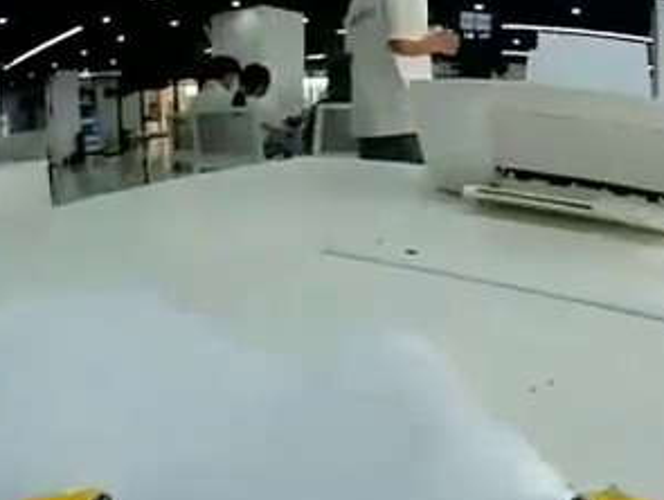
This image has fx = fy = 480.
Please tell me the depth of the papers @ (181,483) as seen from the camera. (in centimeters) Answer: about 12.3 cm
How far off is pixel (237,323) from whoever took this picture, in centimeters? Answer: about 23.3 cm
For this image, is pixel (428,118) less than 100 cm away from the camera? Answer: yes
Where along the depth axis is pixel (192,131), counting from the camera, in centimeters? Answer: about 280.5 cm
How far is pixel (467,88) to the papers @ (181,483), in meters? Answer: about 0.524 m
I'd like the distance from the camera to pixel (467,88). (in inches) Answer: about 20.8 in
